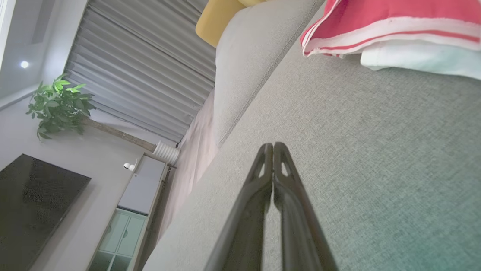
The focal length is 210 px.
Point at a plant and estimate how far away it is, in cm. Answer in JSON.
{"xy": [60, 106], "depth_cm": 254.2}
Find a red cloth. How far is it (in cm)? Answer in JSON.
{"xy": [465, 3], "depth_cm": 10.8}
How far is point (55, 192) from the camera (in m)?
2.082
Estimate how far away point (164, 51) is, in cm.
319.3
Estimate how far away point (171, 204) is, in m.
2.316
